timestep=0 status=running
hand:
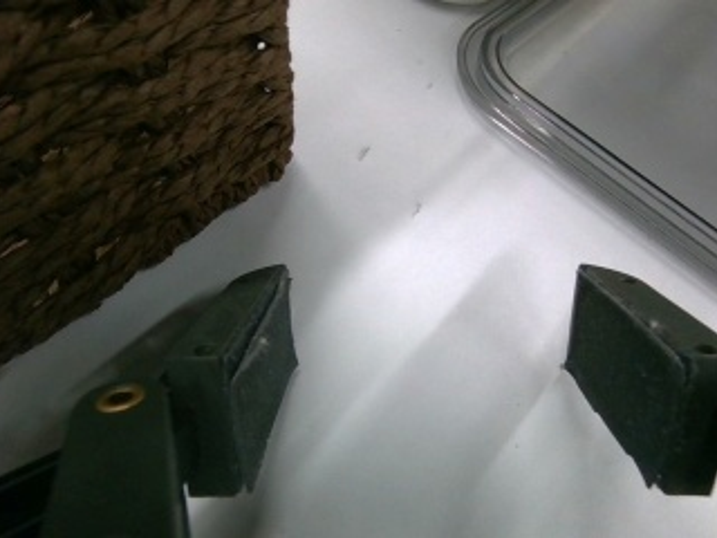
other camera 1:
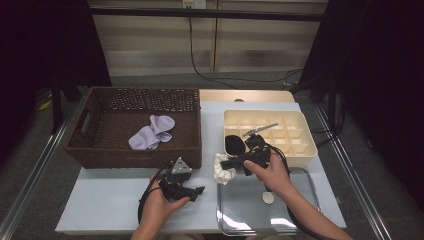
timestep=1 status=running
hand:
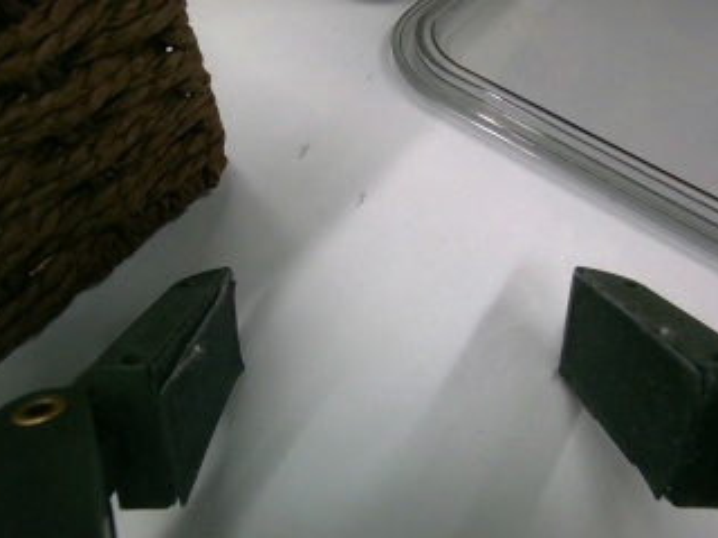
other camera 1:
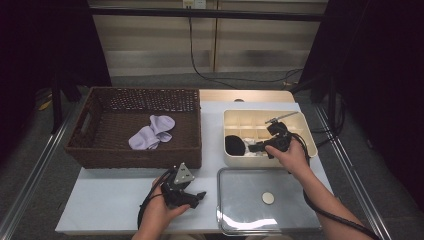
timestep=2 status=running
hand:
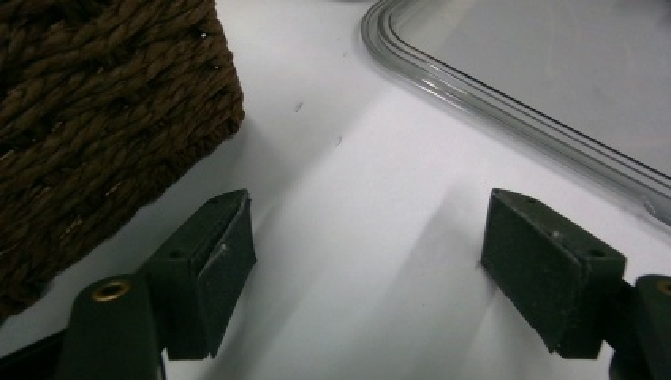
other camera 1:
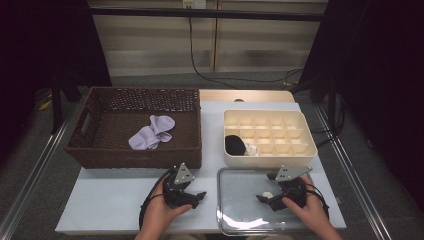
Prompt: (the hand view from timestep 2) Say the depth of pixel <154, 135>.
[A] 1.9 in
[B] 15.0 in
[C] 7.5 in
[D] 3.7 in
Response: D

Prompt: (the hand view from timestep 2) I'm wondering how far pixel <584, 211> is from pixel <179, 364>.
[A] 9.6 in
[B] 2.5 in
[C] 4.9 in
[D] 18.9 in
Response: C

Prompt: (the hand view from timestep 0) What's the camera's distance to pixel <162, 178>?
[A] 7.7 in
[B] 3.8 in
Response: B

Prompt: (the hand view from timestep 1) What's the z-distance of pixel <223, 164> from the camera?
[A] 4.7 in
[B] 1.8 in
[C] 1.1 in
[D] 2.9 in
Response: A

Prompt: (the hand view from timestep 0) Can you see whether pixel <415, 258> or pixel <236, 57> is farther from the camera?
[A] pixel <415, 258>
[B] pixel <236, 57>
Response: A

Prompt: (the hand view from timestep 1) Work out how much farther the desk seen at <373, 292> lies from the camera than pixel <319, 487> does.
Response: 0.8 in

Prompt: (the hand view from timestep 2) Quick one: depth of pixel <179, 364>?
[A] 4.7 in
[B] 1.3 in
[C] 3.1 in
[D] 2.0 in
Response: C

